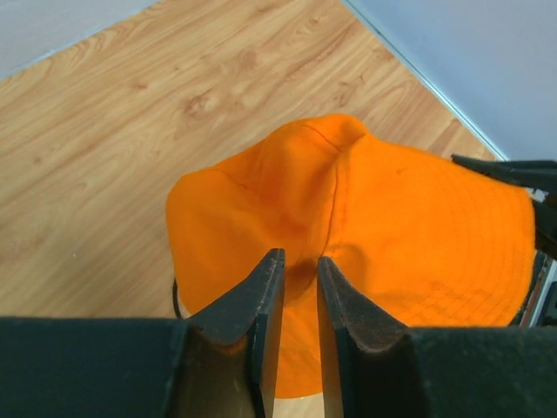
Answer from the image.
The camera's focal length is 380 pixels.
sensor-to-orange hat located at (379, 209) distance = 17.4 centimetres
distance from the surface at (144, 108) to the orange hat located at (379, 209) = 39.4 centimetres
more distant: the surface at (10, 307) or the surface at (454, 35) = the surface at (454, 35)
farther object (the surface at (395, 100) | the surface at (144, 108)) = the surface at (395, 100)
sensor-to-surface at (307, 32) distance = 61.6 centimetres
